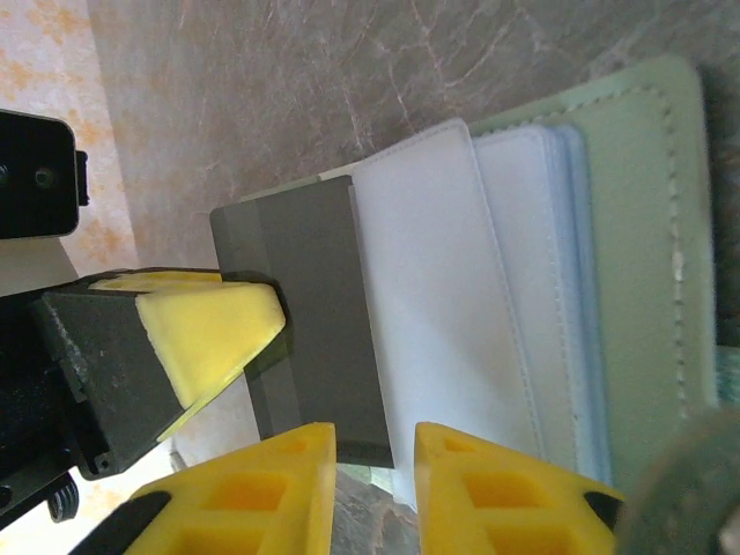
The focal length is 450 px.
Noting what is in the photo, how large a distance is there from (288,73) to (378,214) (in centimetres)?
7.7

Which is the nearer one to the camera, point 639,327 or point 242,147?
point 639,327

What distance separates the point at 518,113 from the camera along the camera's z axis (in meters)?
0.086

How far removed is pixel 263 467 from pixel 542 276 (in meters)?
0.059

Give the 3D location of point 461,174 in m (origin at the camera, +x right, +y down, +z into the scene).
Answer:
(0.018, -0.021, 0.095)

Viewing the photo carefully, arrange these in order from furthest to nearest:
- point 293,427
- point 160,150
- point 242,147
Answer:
1. point 160,150
2. point 242,147
3. point 293,427

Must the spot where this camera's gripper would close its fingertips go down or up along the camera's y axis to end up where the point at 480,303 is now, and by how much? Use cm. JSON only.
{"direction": "up", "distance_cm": 2.9}

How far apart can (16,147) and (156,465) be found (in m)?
0.635

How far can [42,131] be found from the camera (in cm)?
15.8

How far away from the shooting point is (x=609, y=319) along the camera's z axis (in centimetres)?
7.9

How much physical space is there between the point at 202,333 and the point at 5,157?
0.301 ft

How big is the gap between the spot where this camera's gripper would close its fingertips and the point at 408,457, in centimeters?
3.2

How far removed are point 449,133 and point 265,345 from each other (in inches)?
3.27

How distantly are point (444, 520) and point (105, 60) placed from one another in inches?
22.83

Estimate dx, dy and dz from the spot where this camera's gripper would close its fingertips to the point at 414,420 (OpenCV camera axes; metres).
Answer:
(0.010, 0.003, 0.024)

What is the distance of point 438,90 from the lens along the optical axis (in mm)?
102

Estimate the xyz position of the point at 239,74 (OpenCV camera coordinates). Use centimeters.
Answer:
(-5.8, -8.5, 19.2)

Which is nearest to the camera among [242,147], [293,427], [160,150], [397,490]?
[397,490]

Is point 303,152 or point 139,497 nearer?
point 139,497

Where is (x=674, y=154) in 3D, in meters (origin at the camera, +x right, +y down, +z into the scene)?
(0.044, -0.018, 0.066)

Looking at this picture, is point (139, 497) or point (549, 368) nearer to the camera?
point (139, 497)

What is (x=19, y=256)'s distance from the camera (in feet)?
0.505

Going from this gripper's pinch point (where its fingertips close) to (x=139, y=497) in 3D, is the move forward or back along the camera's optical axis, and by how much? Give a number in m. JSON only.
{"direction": "back", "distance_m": 0.031}

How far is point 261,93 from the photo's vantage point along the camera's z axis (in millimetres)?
177

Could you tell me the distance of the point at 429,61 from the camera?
0.103m

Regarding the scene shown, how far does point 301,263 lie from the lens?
0.441 ft

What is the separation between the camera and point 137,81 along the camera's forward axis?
0.368 meters
